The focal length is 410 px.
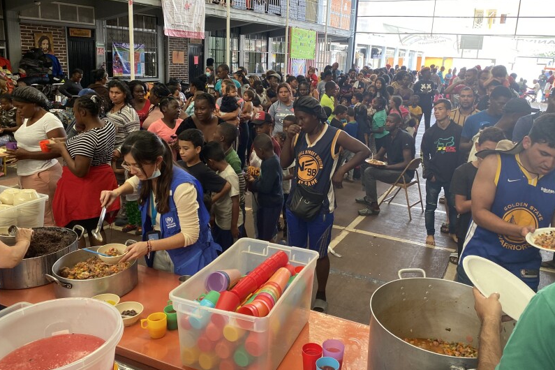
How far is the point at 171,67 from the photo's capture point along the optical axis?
1411 cm

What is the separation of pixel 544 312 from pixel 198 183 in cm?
206

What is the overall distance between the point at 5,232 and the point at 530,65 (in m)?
29.8

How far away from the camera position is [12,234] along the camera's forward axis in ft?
7.75

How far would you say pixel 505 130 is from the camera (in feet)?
15.5

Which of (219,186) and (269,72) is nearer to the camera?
(219,186)

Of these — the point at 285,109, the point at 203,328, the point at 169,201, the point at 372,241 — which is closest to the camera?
the point at 203,328

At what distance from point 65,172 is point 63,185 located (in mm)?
118

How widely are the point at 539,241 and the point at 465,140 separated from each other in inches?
129

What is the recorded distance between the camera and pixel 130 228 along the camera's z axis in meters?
5.66

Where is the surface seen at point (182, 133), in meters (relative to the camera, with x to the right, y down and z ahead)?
(-0.82, -0.44, 3.59)

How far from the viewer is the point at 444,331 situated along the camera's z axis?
182cm

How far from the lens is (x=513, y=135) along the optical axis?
13.7ft

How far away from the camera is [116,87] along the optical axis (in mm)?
5291

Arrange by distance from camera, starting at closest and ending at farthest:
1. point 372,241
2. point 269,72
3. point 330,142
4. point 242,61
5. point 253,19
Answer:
point 330,142
point 372,241
point 269,72
point 253,19
point 242,61

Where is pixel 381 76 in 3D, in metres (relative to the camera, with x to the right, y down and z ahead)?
(3.33, -3.47, 13.09)

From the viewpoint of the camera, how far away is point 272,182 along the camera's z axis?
4.21 meters

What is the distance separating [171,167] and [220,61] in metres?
15.5

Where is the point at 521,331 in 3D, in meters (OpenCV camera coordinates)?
(0.61, 0.37, 1.03)

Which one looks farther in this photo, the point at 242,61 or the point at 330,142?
the point at 242,61

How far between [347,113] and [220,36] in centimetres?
1012

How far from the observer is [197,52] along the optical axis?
15.6 meters

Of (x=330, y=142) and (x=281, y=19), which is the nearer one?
(x=330, y=142)
